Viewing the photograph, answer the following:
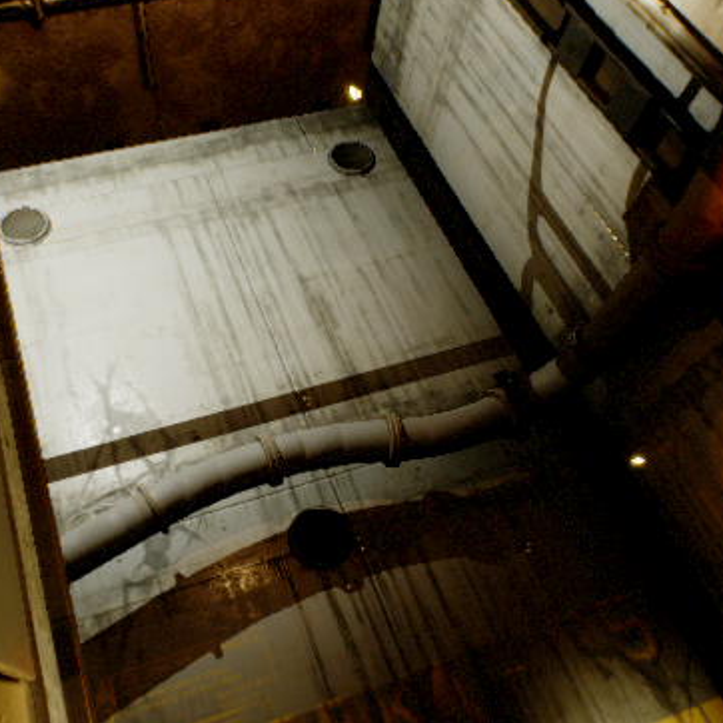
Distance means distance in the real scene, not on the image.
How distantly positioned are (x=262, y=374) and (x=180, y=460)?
5.82ft

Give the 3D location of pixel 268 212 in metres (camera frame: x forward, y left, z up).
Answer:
(11.01, 1.63, 2.41)

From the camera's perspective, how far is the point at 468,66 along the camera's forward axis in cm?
1014

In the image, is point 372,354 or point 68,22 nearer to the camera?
point 68,22

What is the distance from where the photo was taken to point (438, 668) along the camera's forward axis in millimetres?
7303

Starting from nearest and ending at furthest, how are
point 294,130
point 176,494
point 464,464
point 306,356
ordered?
point 176,494 < point 464,464 < point 306,356 < point 294,130

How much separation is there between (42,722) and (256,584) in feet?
22.1

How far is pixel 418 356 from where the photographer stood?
9820 millimetres

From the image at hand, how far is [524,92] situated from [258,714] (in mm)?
8358

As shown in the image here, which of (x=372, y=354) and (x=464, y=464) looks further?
(x=372, y=354)

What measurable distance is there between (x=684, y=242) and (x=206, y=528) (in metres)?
5.90

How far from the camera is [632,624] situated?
803 cm

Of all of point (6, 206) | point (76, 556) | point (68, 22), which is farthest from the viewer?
point (6, 206)

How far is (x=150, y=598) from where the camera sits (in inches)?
281

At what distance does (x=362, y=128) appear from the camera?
12.5 metres

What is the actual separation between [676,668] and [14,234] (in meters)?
11.1

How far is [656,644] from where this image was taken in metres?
7.94

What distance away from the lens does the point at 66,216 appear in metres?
10.3

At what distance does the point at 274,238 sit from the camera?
35.1 feet

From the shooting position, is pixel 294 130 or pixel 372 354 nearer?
pixel 372 354

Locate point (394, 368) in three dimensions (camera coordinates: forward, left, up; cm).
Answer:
(963, -42, -16)

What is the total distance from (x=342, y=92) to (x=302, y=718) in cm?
652

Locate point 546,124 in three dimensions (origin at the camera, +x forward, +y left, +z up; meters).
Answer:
(8.90, -2.21, 2.86)
